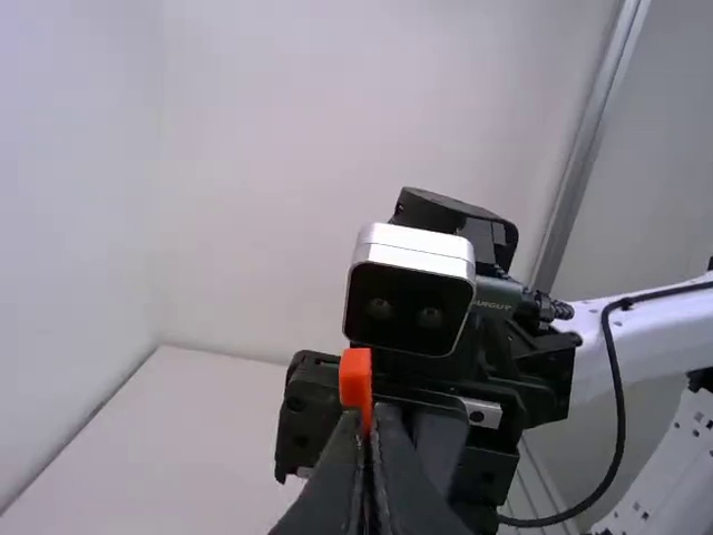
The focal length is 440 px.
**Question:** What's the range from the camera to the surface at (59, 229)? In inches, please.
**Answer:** It's about 24.2 in away.

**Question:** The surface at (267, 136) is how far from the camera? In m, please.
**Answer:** Its depth is about 0.841 m.

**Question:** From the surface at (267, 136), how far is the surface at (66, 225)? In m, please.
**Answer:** ~0.380 m

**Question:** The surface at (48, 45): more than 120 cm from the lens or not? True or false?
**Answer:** False.

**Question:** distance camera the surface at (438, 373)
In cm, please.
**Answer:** 20.1 cm from the camera.

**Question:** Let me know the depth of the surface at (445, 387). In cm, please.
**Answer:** About 19.8 cm from the camera.

